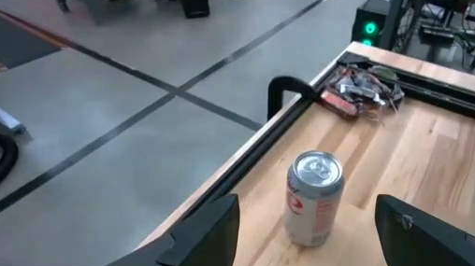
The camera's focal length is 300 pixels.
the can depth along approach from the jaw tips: 8.0 inches
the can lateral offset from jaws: Right 0.9 inches
